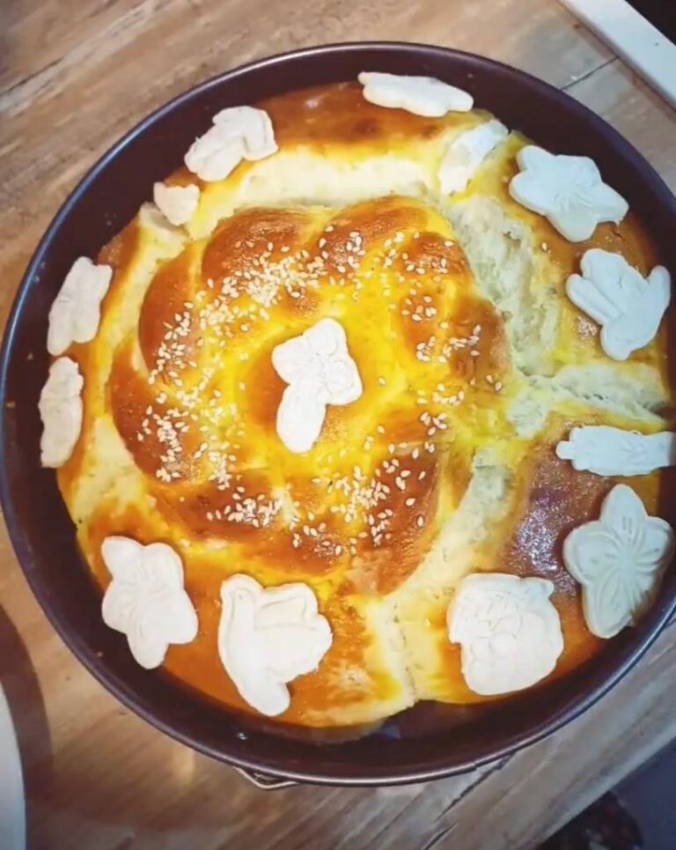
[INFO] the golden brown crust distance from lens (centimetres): 57
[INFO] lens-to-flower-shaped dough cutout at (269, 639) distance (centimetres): 58
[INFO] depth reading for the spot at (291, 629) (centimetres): 58
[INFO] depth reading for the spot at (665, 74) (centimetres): 69
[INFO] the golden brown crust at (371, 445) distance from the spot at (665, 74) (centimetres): 24
